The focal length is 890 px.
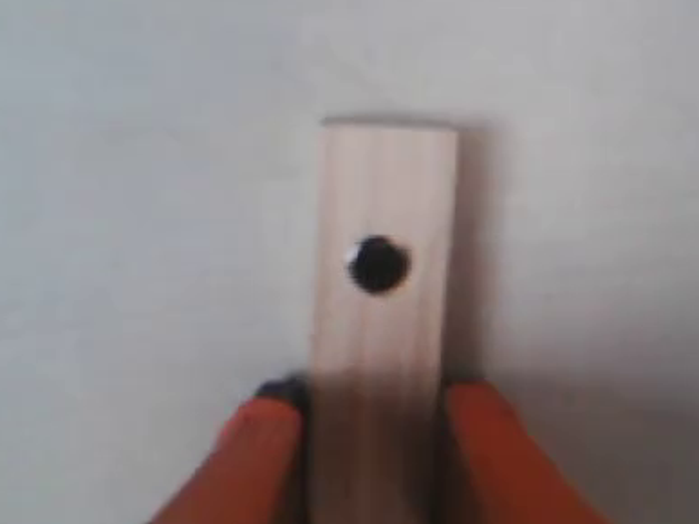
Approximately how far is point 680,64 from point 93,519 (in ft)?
0.324

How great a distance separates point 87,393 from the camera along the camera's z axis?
0.123 meters

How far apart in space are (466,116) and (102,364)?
58 millimetres

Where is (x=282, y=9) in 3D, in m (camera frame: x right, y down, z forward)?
(-0.008, -0.031, 0.107)

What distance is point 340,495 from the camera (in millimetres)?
106

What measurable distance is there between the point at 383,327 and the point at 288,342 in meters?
0.022

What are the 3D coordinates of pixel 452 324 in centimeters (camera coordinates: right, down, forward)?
(1.4, 0.8, 11.7)

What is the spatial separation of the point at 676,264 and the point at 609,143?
18mm

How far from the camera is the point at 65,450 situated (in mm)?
125

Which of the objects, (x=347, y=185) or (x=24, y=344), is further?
(x=24, y=344)

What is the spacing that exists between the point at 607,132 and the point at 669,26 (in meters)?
0.015

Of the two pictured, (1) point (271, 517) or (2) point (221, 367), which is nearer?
(1) point (271, 517)

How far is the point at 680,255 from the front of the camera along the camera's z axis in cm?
11.4

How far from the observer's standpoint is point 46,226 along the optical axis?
0.382 ft

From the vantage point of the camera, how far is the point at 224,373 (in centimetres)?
12.1

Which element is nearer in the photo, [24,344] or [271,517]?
[271,517]

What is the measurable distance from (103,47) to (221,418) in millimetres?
51

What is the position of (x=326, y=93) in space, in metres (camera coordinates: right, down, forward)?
(-0.003, -0.021, 0.110)

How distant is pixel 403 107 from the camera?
110mm

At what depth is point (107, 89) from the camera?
0.365ft

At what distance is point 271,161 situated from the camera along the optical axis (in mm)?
113
